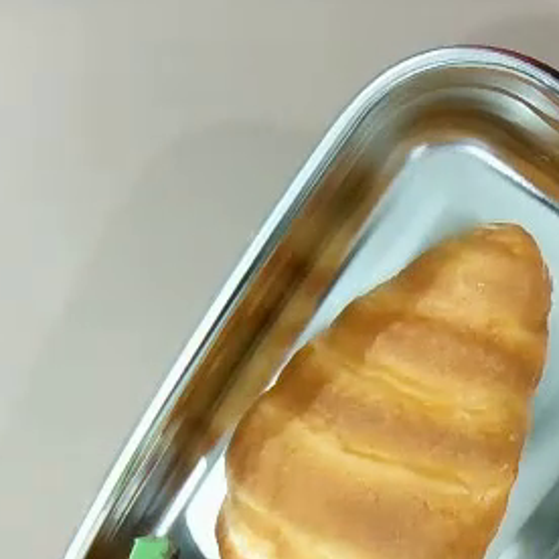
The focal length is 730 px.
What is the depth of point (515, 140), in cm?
17.3
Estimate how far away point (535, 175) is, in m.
0.180
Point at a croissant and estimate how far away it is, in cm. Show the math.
Position in the image: (373, 464)
Edge pixels: (290, 360), (483, 553)
Span in the image = √((483 − 290)² + (553 − 360)²) = 273 px
Physical span ≈ 6.4 cm
Depth = focal length × physical span ÷ span in the image = 730 × 6.4 ÷ 273 = 17.1 cm
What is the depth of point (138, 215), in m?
0.189
